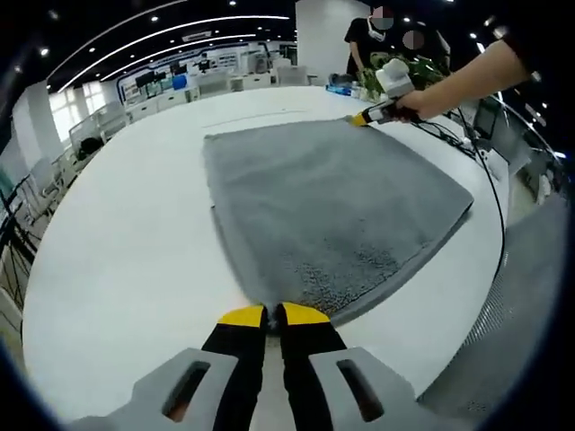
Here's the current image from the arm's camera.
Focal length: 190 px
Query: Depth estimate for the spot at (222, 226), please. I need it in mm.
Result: The camera is 178 mm from the spot at (222, 226).
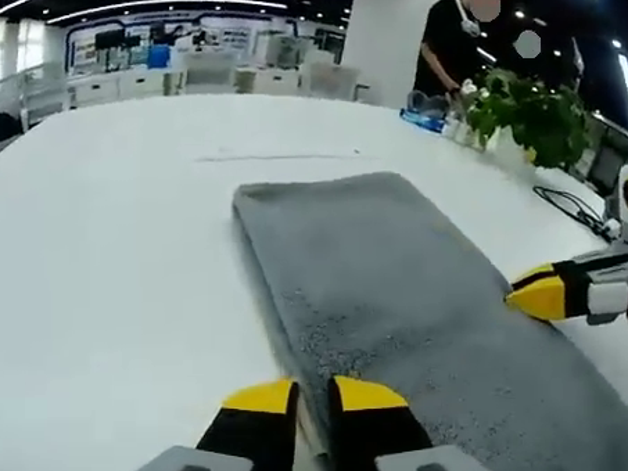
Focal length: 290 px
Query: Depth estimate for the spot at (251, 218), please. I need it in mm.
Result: The camera is 208 mm from the spot at (251, 218).
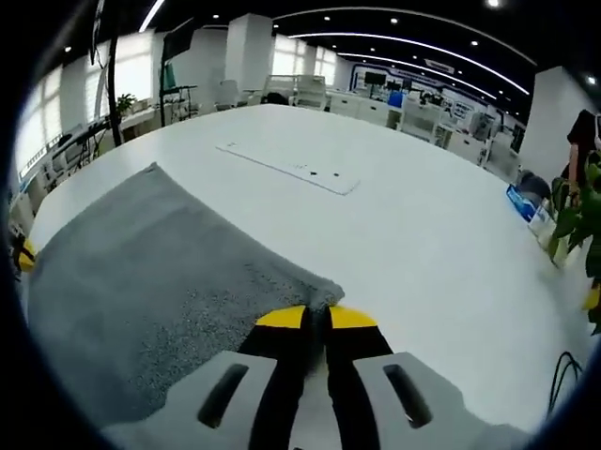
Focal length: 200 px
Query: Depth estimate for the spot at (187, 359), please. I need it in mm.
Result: The camera is 78 mm from the spot at (187, 359).
